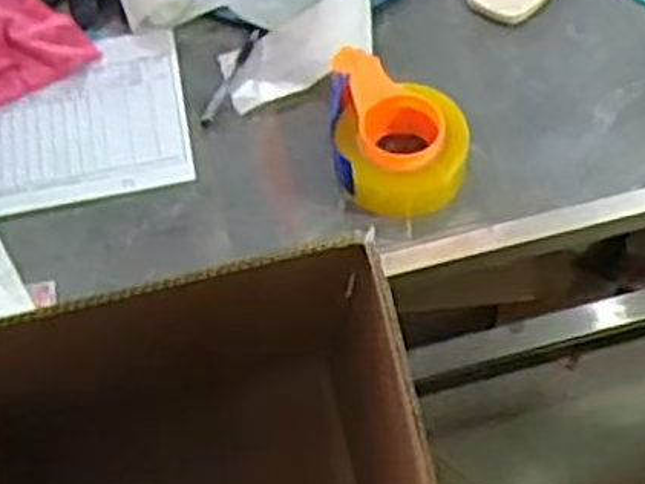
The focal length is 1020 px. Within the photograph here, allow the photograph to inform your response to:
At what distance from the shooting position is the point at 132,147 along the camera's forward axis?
3.571 feet

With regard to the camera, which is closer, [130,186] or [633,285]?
[130,186]

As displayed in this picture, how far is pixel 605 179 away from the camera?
101.5 cm

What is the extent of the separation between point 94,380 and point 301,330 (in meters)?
0.403

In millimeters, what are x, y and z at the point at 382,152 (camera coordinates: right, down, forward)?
(58, -87, 989)

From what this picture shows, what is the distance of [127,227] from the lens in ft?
3.407

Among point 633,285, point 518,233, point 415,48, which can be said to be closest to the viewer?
point 518,233

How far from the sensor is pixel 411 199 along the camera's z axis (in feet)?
3.274

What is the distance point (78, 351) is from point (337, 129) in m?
0.387

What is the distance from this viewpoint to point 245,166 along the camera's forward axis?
1045 millimetres

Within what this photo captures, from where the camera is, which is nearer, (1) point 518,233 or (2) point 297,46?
(1) point 518,233

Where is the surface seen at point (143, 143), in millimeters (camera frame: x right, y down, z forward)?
(-191, -105, 1090)

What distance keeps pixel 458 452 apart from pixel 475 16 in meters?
0.536

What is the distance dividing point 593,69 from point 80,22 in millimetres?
572

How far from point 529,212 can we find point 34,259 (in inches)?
19.58

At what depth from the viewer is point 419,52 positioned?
1095mm

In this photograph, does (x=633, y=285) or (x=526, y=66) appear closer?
(x=526, y=66)

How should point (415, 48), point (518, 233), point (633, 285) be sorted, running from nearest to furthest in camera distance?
point (518, 233) < point (415, 48) < point (633, 285)

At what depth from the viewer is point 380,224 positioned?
3.328ft

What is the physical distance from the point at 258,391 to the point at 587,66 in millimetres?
631

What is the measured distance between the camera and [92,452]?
116.7 cm

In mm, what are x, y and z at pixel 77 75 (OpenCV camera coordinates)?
(-275, -186, 1149)

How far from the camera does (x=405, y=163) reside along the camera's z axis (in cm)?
98.7
